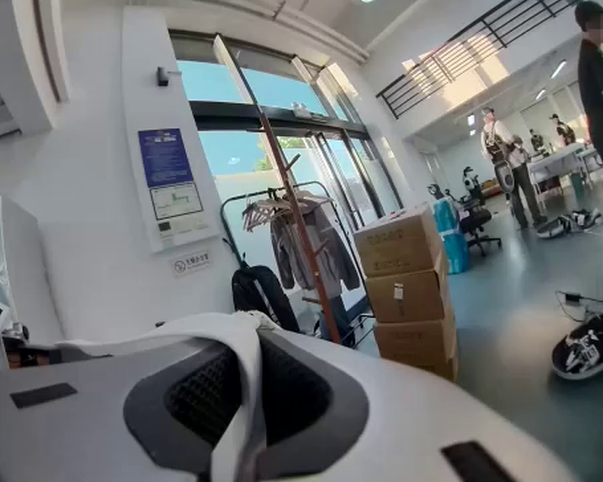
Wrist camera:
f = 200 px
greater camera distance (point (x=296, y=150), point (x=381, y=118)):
Point (x=381, y=118)
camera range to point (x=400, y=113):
4.15m
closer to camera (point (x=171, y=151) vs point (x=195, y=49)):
Point (x=171, y=151)
